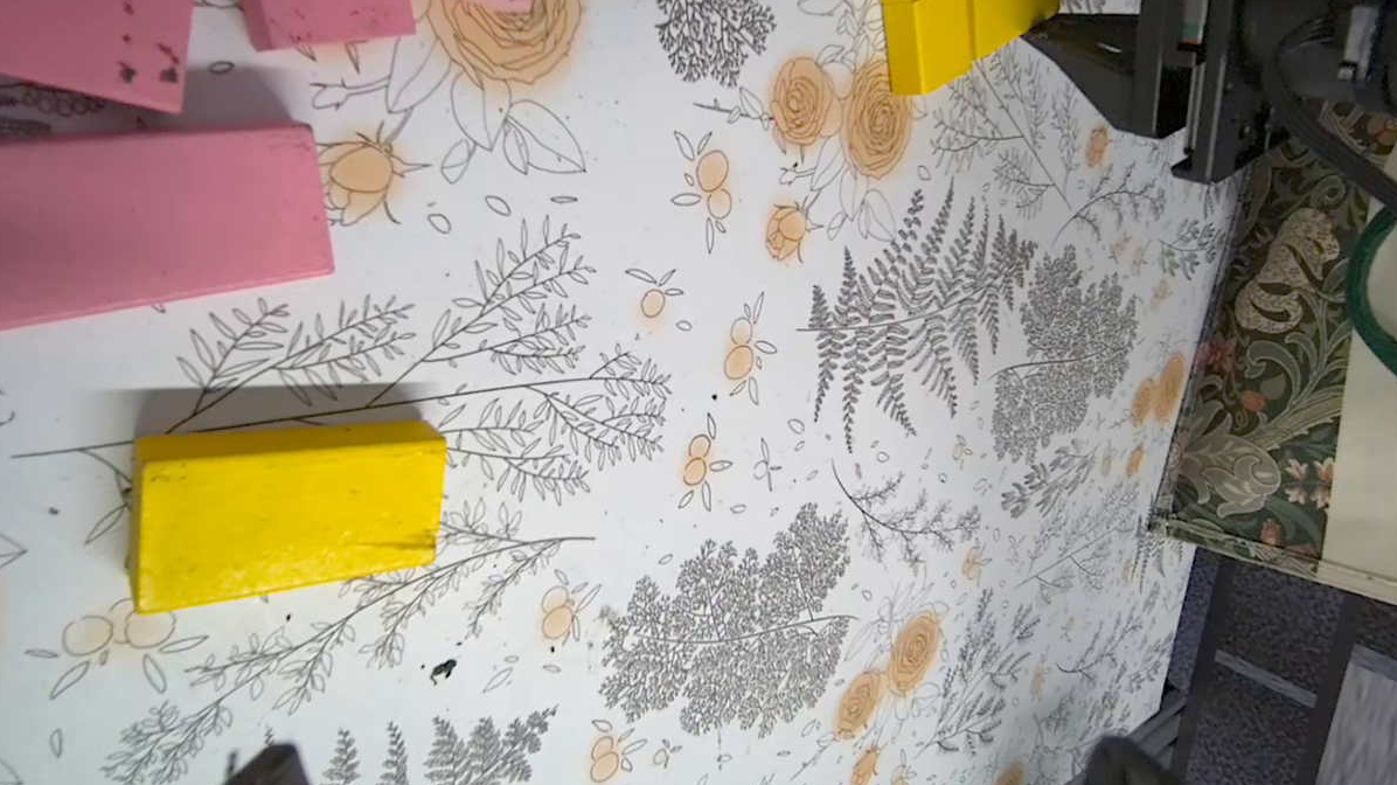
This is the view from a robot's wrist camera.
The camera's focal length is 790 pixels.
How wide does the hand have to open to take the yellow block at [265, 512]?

1.3 inches

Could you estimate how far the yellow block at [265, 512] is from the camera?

6.4 inches

